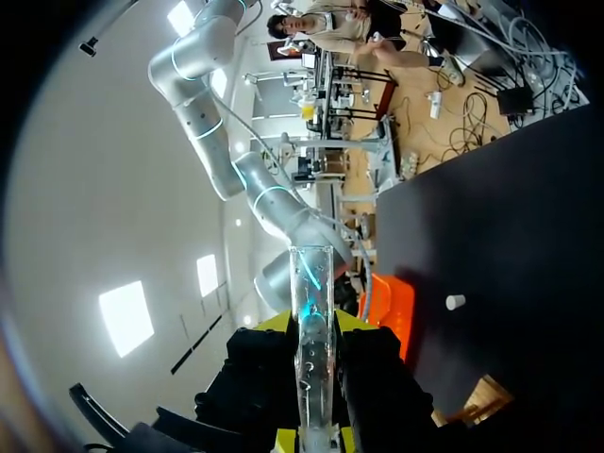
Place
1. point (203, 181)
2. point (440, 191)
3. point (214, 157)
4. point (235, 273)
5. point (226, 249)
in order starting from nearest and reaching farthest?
point (440, 191)
point (214, 157)
point (203, 181)
point (226, 249)
point (235, 273)

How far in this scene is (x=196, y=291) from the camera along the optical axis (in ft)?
8.257

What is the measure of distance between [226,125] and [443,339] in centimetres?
438.4

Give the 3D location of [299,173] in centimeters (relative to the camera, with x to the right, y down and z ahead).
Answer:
(-31.6, -161.1, 494.6)

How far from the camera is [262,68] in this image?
3.404 m

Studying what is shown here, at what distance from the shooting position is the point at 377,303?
19.54 inches

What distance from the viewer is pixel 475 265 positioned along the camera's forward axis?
0.691 feet

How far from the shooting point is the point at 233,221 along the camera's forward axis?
4005 mm

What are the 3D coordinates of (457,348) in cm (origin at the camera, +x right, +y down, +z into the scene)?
(23.0, 17.8, 21.8)

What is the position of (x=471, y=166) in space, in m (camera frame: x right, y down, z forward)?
(0.226, -0.099, 0.205)

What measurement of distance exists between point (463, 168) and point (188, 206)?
2.949 metres

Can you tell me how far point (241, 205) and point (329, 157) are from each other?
2403 millimetres

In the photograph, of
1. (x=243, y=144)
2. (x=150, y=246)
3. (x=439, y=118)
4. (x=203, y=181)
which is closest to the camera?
(x=439, y=118)

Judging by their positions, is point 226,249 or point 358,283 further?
point 226,249

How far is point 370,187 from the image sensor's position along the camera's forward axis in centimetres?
290.3

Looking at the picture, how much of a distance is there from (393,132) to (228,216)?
10.740ft

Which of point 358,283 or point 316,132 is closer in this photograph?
point 358,283

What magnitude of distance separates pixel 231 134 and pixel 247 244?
2.763m

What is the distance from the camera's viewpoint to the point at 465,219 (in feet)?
0.759

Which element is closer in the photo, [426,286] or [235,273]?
[426,286]

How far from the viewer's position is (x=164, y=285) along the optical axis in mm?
1798

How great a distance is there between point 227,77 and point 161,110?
2504 millimetres

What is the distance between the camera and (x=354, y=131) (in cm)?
351.5
